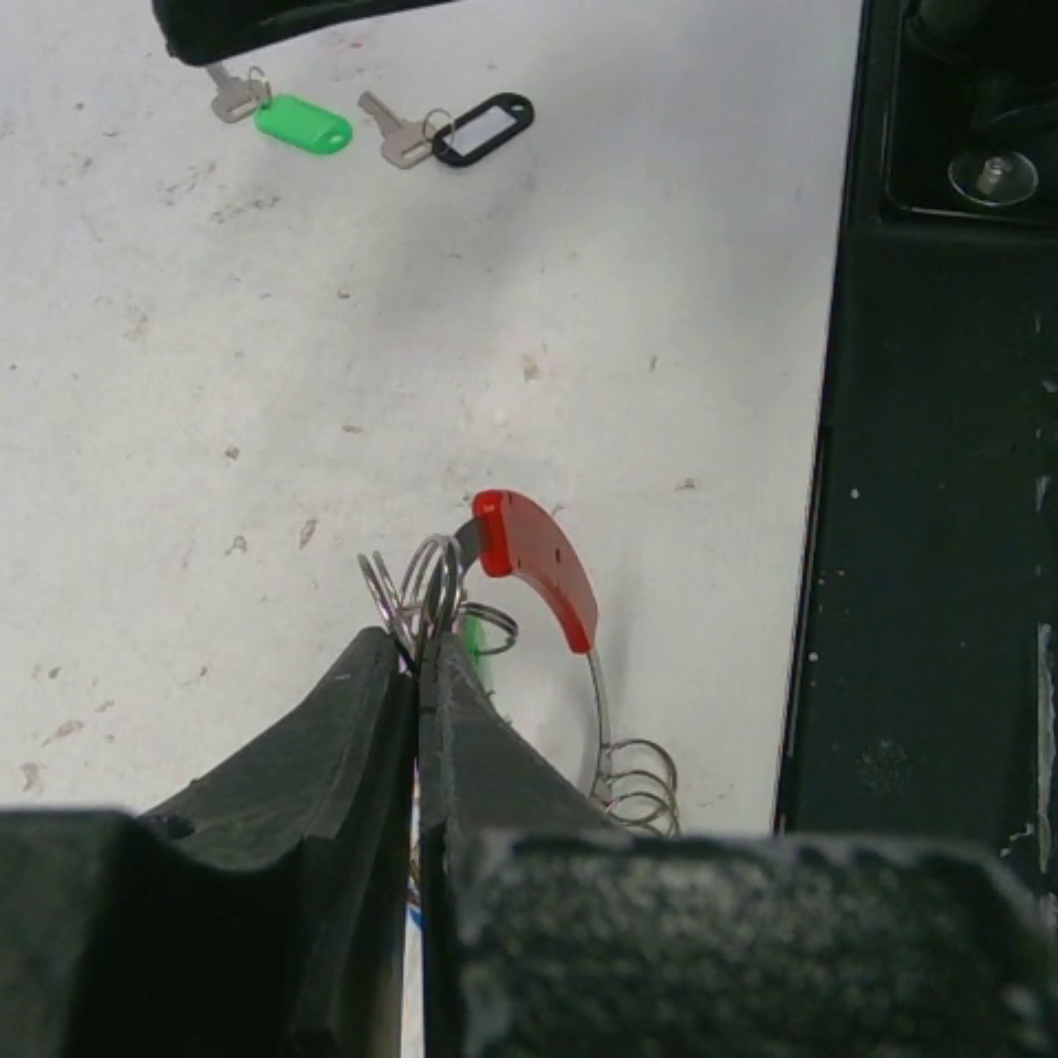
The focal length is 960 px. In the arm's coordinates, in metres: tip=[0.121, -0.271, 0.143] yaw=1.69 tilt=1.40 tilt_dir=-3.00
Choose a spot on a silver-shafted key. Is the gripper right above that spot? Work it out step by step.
Silver-shafted key: at (402, 133)
Where the gripper would land: (485, 835)
Offset right in the picture ≈ -0.032 m
Offset up in the picture ≈ 0.287 m
Picture right, in the arm's axes = (cos(yaw), sin(yaw)) = (cos(1.69), sin(1.69)) = (-0.119, 0.993)
Picture up, in the arm's axes = (-sin(yaw), cos(yaw)) = (-0.993, -0.119)
Move = offset right × picture right + offset up × picture up = -0.032 × (-0.119, 0.993) + 0.287 × (-0.993, -0.119) = (-0.281, -0.066) m
Goal = tip + move = (0.121, -0.271) + (-0.281, -0.066) = (-0.160, -0.337) m
Distance to move = √((-0.281)² + (-0.066)²) = 0.289 m
Lined up (within 0.02 m)? 0.289 ≥ 0.02, so no
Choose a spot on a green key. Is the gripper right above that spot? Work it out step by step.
Green key: at (292, 120)
Where the gripper would land: (485, 835)
Offset right in the picture ≈ -0.081 m
Offset up in the picture ≈ 0.302 m
Picture right, in the arm's axes = (cos(yaw), sin(yaw)) = (cos(1.69), sin(1.69)) = (-0.119, 0.993)
Picture up, in the arm's axes = (-sin(yaw), cos(yaw)) = (-0.993, -0.119)
Move = offset right × picture right + offset up × picture up = -0.081 × (-0.119, 0.993) + 0.302 × (-0.993, -0.119) = (-0.290, -0.116) m
Goal = tip + move = (0.121, -0.271) + (-0.290, -0.116) = (-0.169, -0.387) m
Distance to move = √((-0.290)² + (-0.116)²) = 0.312 m
Lined up (within 0.02 m)? 0.312 ≥ 0.02, so no
